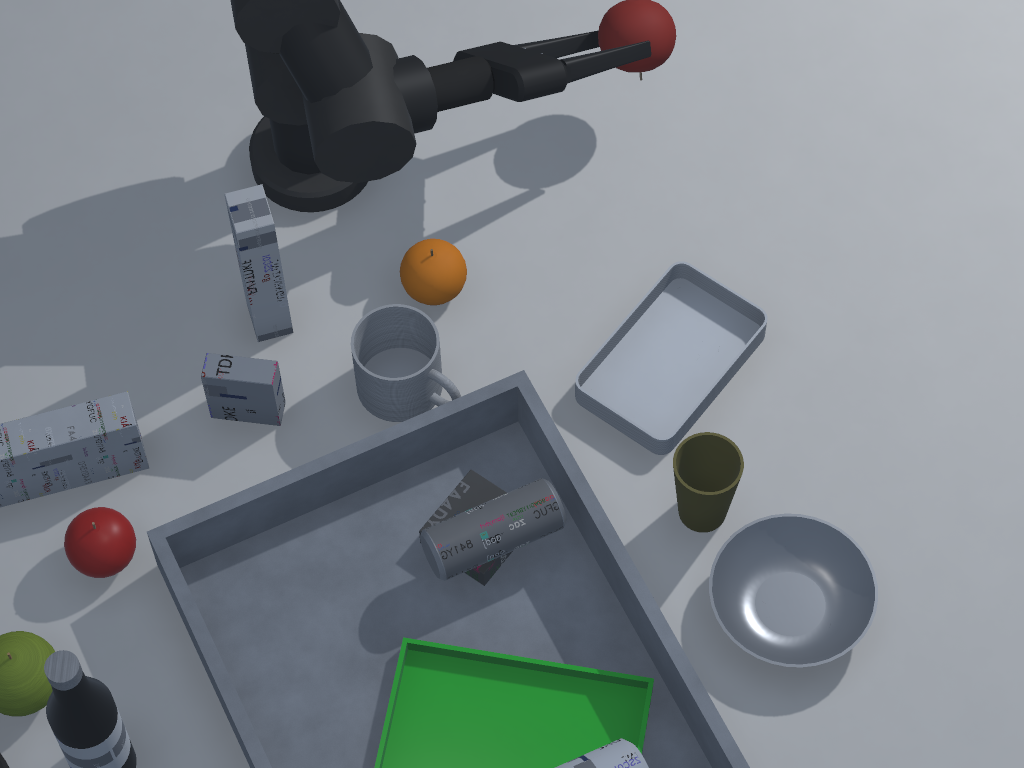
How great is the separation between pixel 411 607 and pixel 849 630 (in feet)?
1.379

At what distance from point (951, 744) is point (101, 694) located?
787 mm

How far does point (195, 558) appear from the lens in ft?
7.729

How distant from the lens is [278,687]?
2294mm

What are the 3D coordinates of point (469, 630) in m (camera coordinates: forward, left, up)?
(2.321, 0.041, -0.237)

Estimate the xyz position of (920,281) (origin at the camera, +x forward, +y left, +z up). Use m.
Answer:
(2.514, -0.425, 0.107)

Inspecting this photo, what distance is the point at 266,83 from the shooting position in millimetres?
2373

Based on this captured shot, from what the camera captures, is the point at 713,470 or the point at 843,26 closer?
the point at 713,470

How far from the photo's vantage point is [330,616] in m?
2.330

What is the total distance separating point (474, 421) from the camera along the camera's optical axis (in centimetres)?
239.0

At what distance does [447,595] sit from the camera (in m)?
2.339

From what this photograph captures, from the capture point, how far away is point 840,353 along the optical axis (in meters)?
2.472

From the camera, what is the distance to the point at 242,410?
2.419 meters

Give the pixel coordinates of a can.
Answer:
[493,529]

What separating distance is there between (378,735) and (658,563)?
32.2cm

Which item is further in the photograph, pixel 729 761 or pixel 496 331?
pixel 496 331

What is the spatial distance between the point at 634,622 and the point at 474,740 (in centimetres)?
19.1

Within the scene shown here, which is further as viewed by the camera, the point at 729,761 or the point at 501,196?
the point at 501,196

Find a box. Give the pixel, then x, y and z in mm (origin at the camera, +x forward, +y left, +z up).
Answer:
[259, 262], at (2362, 247, 119)
